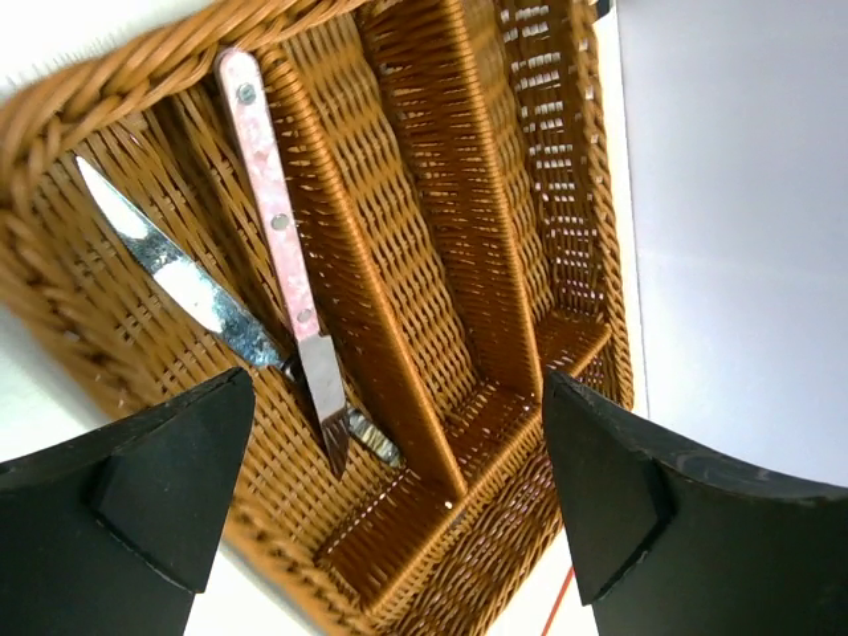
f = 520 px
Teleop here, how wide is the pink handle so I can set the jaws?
12mm
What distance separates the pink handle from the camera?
158mm
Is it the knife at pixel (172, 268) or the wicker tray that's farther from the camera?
the wicker tray
